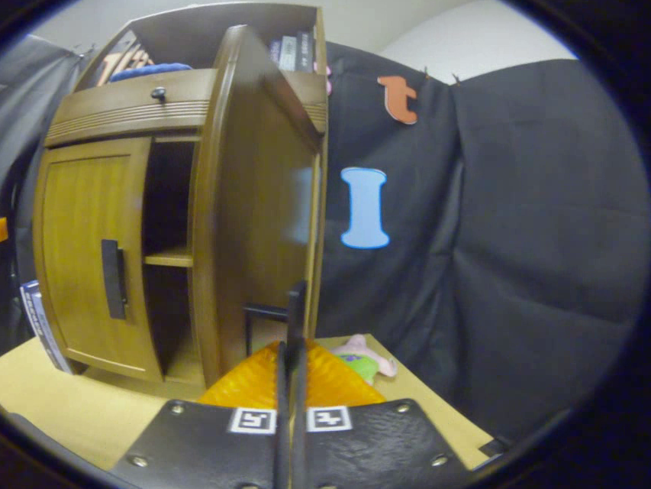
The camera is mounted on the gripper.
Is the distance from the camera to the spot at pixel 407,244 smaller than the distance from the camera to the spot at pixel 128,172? No.
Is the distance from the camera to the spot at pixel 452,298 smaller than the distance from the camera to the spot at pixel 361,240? No.
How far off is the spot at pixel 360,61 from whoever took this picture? 75.2 centimetres.
